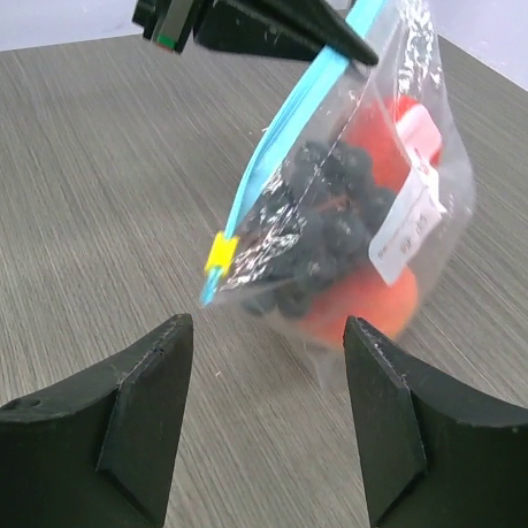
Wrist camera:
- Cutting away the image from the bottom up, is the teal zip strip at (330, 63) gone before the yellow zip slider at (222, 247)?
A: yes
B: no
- B
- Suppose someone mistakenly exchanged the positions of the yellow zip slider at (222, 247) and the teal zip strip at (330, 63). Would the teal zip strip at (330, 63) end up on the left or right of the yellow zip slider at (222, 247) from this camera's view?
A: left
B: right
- A
